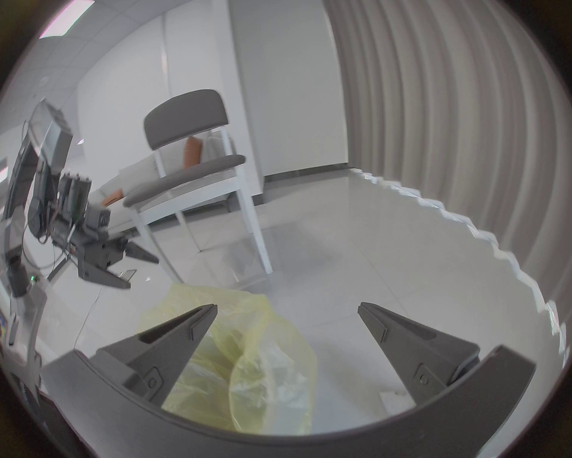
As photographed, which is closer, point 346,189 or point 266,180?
point 346,189

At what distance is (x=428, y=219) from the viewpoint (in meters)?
0.706

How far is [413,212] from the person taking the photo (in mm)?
800

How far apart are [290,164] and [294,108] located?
682 mm

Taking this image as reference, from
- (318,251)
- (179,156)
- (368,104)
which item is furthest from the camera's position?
(179,156)

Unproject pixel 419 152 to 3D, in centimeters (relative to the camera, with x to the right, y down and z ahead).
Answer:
(98.7, -56.7, 84.4)

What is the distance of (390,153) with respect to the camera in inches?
43.60

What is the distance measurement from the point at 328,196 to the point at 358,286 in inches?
34.15

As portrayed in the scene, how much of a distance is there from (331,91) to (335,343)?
2.320 meters

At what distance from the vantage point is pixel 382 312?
71 millimetres

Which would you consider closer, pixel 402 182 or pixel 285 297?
pixel 285 297

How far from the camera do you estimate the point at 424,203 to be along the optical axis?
862mm

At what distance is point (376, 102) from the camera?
1.010m

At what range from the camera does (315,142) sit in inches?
68.63

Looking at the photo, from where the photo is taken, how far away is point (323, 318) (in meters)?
0.412

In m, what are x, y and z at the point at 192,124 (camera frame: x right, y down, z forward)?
(-0.423, -0.476, 0.549)

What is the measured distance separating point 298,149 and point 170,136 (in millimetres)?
1522

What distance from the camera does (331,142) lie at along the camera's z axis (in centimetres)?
175.9

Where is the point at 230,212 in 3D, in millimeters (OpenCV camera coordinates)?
(-476, -143, 1271)

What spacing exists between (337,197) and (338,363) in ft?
3.564

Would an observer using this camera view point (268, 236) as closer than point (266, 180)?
Yes

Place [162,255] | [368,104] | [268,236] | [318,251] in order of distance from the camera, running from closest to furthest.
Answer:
[162,255], [318,251], [268,236], [368,104]

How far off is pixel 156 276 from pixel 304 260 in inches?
32.05
